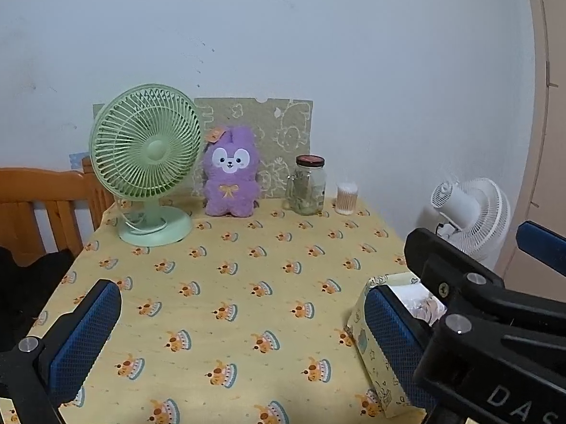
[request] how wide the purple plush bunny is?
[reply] Around 12.7 centimeters.
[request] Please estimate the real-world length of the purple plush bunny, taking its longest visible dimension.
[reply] Around 22.2 centimeters.
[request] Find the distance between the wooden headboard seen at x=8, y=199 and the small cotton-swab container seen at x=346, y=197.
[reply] Around 101.5 centimeters.
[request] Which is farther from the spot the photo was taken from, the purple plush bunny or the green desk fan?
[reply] The purple plush bunny.
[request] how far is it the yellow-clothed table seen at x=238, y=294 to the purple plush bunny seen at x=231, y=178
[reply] Around 31.3 centimeters.
